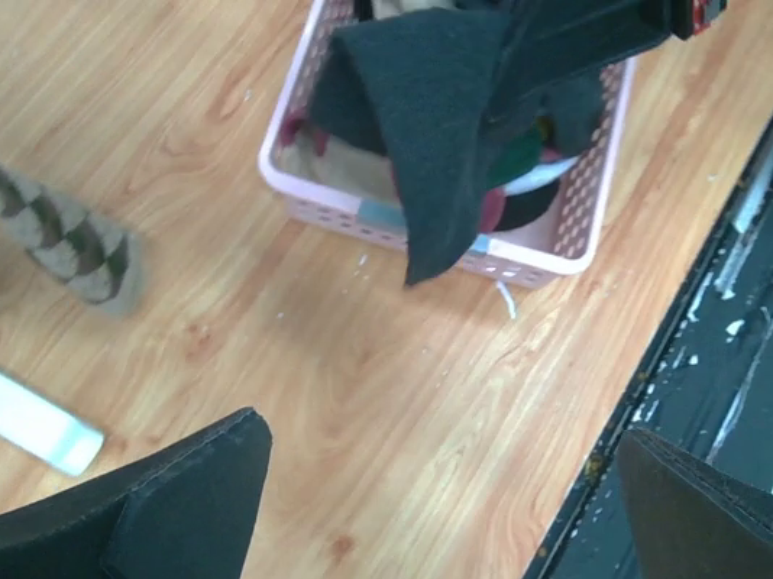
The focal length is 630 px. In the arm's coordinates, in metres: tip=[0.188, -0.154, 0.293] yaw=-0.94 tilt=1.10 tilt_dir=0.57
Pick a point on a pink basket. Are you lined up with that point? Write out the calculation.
Pink basket: pixel (533, 254)
Spot straight below the gripper: (390, 473)
Gap right in the image ≈ 0.077 m
Gap up in the image ≈ 0.129 m
Image right, in the arm's axes = (cos(yaw), sin(yaw)) = (cos(-0.94), sin(-0.94)) = (0.590, -0.808)
Image up, in the arm's axes = (-sin(yaw), cos(yaw)) = (0.808, 0.590)
Move = gap right · image right + gap up · image up = 0.077 · (0.590, -0.808) + 0.129 · (0.808, 0.590) = (0.150, 0.014) m
Target = tip + move = (0.188, -0.154) + (0.150, 0.014) = (0.338, -0.140) m
Distance to move = √(0.150² + 0.014²) = 0.151 m
Lined up (within 0.02 m)? 0.151 ≥ 0.02, so no
